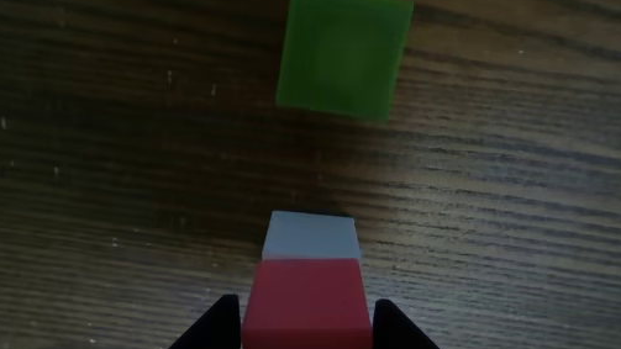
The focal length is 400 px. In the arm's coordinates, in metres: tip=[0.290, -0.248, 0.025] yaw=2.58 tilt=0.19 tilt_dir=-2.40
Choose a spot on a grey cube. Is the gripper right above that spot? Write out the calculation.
Grey cube: pixel (310, 236)
Where the gripper would land: (301, 322)
Error right in the picture ≈ 0.002 m
Error up in the picture ≈ 0.014 m
Picture right, in the arm's axes = (cos(yaw), sin(yaw)) = (cos(2.58), sin(2.58)) = (-0.846, 0.533)
Picture up, in the arm's axes = (-sin(yaw), cos(yaw)) = (-0.533, -0.846)
Move = error right * picture right + error up * picture up = 0.002 * (-0.846, 0.533) + 0.014 * (-0.533, -0.846) = (-0.009, -0.011) m
Target = tip + move = (0.290, -0.248) + (-0.009, -0.011) = (0.281, -0.259) m
Length of the move = sqrt((-0.009)^2 + (-0.011)^2) = 0.014 m
Lined up (within 0.02 m)? 0.014 < 0.02, so yes
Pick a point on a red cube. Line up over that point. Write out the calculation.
Red cube: pixel (306, 321)
Where the gripper would land: (301, 322)
Error right in the picture ≈ 0.000 m
Error up in the picture ≈ 0.011 m
Picture right, in the arm's axes = (cos(yaw), sin(yaw)) = (cos(2.58), sin(2.58)) = (-0.846, 0.533)
Picture up, in the arm's axes = (-sin(yaw), cos(yaw)) = (-0.533, -0.846)
Move = error right * picture right + error up * picture up = 0.000 * (-0.846, 0.533) + 0.011 * (-0.533, -0.846) = (-0.006, -0.009) m
Target = tip + move = (0.290, -0.248) + (-0.006, -0.009) = (0.284, -0.257) m
Length of the move = sqrt((-0.006)^2 + (-0.009)^2) = 0.011 m
Lined up to begin with (within 0.02 m)? 0.011 < 0.02, so yes
